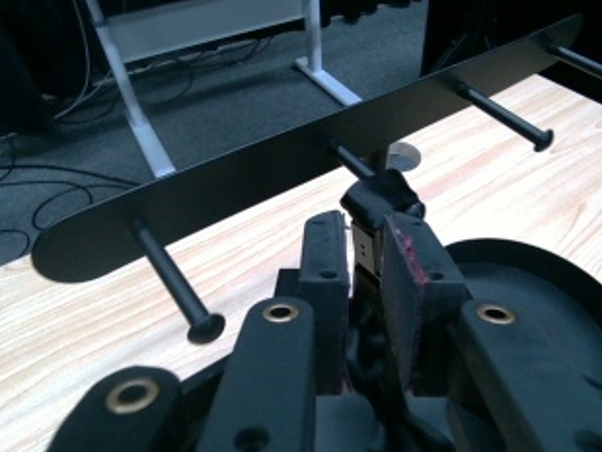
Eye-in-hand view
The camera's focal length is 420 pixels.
What is the direct line distance between the point at x=338, y=39 and the point at x=437, y=219 (cm)? Return JSON.
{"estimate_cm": 189}
Between the point at x=189, y=172 and the long black rail near x=299, y=160, how far is it (cm)? Return JSON.
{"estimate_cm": 4}
How far is the long black rail near x=299, y=160 from me, looking through this camera (cm)? Return JSON.
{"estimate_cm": 14}
